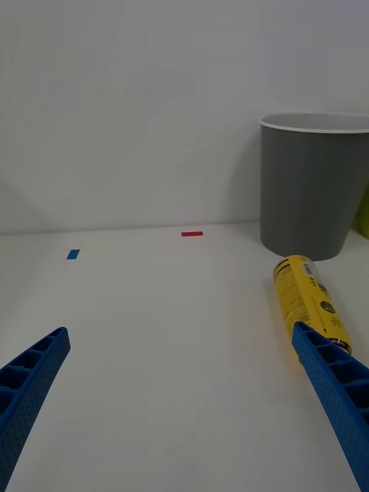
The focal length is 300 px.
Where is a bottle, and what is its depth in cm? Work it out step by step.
Location: (311, 304)
Endpoints: (285, 321), (330, 299)
Size in the image = √((330 - 285)² + (321 - 299)²) = 50 px
True size ≈ 6.2 cm
Depth = focal length · true size / size in the image = 300 · 6.2 / 50 = 37.2 cm
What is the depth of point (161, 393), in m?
0.333
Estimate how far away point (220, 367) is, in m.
0.357
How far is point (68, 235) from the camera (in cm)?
68.4
